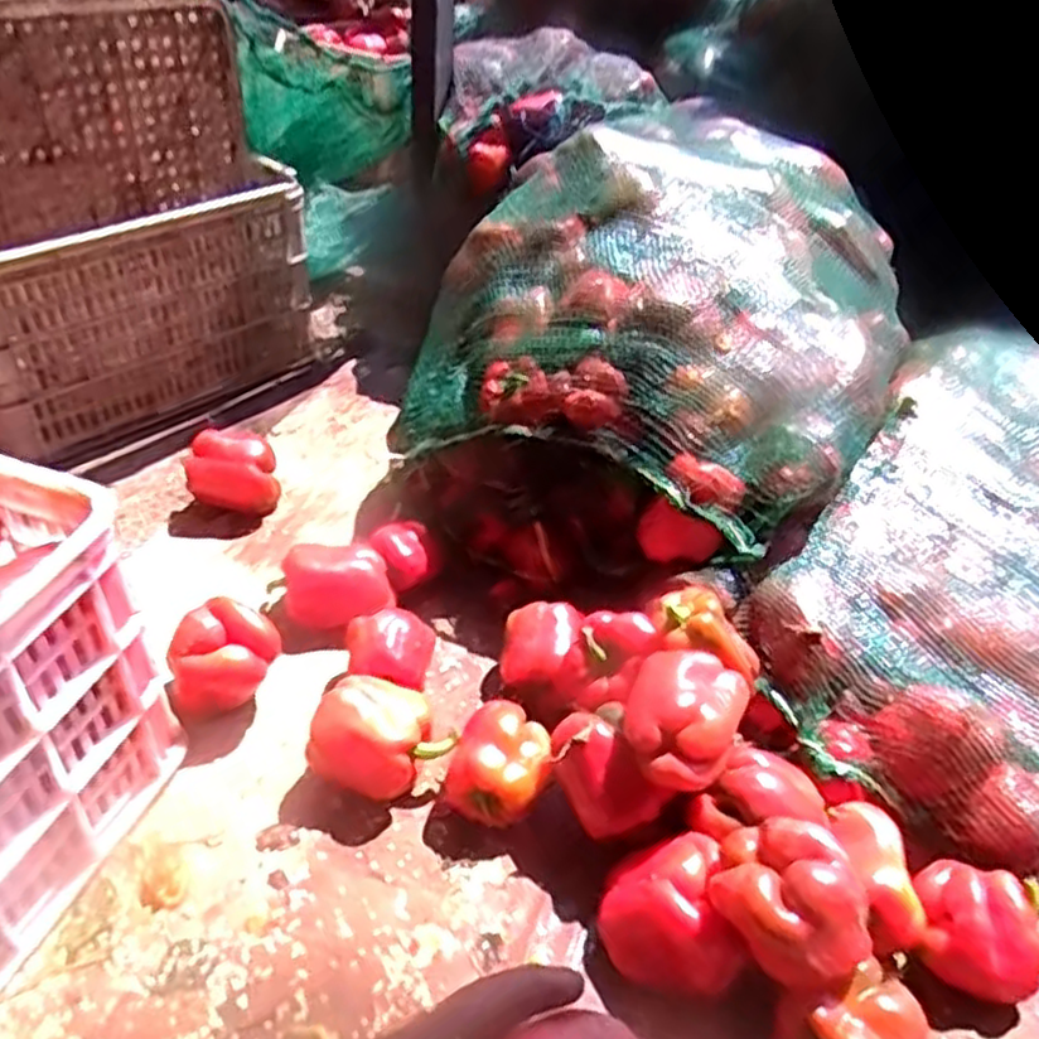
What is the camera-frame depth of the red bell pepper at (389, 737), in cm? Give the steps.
Edge pixels: (322, 695), (451, 750)
Physical span across the line of sight: about 12.8 cm
Apparent span = sqrt((451 - 322)^2 + (750 - 695)^2) = 140 px
Focal length: about 880 px
Depth = focal length * physical span / apparent span = 880 * 12.8 / 140 = 80.5 cm
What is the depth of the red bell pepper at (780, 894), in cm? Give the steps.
Edge pixels: (790, 818), (790, 989)
Physical span across the line of sight: about 12.5 cm
Apparent span = 989 - 818 = 171 px
Depth = focal length * physical span / apparent span = 880 * 12.5 / 171 = 64.3 cm
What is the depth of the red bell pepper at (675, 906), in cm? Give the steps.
Edge pixels: (688, 832), (688, 996)
Physical span across the line of sight: about 12.8 cm
Apparent span = 996 - 832 = 164 px
Depth = focal length * physical span / apparent span = 880 * 12.8 / 164 = 68.7 cm
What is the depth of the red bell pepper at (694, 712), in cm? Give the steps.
Edge pixels: (684, 649), (684, 793)
Physical span across the line of sight: about 11.9 cm
Apparent span = 793 - 649 = 144 px
Depth = focal length * physical span / apparent span = 880 * 11.9 / 144 = 72.7 cm
